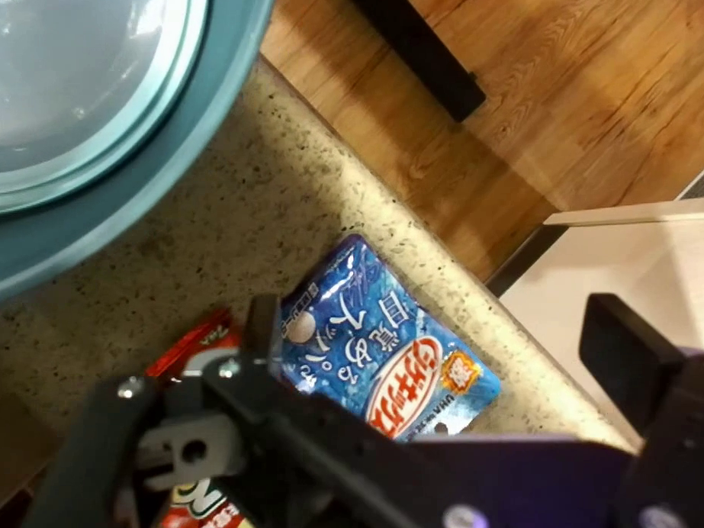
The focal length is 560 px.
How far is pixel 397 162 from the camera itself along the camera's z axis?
3.917 ft

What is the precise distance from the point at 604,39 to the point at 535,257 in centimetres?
51.3

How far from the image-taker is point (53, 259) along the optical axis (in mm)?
176

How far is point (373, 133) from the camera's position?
3.880 ft

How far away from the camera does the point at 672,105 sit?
126.8 cm

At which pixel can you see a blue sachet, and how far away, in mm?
(366,352), 313 mm

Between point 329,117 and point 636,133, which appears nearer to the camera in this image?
point 329,117

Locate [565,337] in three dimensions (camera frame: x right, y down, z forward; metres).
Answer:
(0.310, 0.107, 0.827)

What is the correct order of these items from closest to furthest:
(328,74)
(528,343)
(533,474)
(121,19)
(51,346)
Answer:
(533,474), (121,19), (51,346), (528,343), (328,74)

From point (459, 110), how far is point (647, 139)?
45.9 cm

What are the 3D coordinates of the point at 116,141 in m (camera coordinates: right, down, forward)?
(-0.110, -0.057, 0.258)

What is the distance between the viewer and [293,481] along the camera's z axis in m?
0.098

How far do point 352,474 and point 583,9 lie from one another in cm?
138.0

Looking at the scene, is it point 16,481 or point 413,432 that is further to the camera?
point 413,432

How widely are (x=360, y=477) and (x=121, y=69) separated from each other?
24.9 cm

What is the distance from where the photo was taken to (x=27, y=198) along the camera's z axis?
254 millimetres

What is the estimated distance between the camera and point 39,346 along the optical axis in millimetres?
292

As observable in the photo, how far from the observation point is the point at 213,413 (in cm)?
11.0
